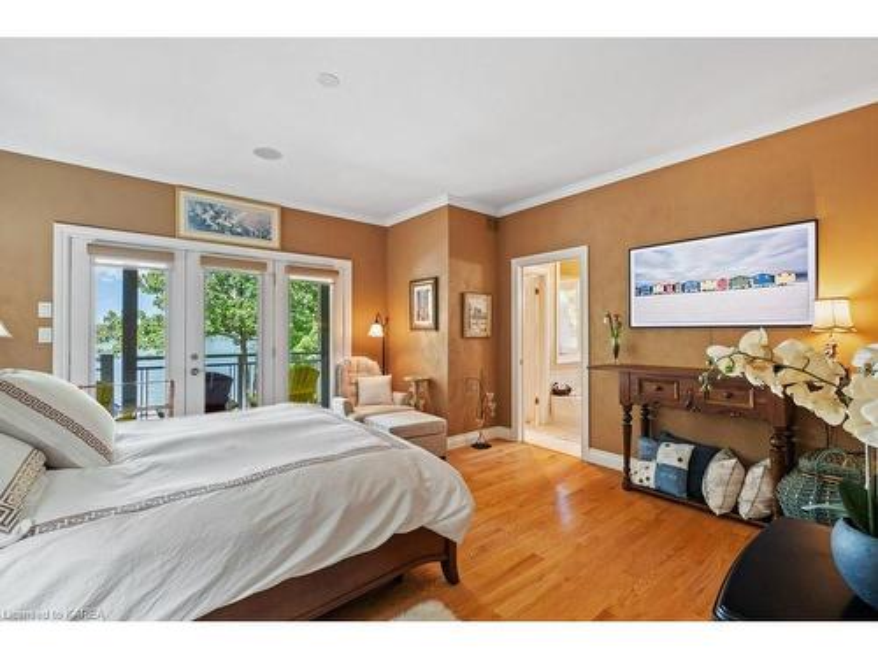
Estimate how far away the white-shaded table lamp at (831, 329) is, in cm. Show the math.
Opposite edges: (833, 296), (833, 358)
Real size: about 36.3 cm
Size in pixels = 358 - 296 = 62 px
Focal length: about 410 px
Distance from the camera = focal length * real size / size in pixels = 410 * 36.3 / 62 = 240.0 cm
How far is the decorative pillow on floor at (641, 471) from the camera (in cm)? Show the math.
Opposite edges: (642, 459), (642, 487)
Real size: about 21.5 cm
Size in pixels = 487 - 459 = 28 px
Distance from the camera = focal length * real size / size in pixels = 410 * 21.5 / 28 = 314.8 cm
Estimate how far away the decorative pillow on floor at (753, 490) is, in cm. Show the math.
Opposite edges: (757, 462), (757, 521)
Real size: about 37.6 cm
Size in pixels = 521 - 462 = 59 px
Distance from the camera = focal length * real size / size in pixels = 410 * 37.6 / 59 = 261.3 cm
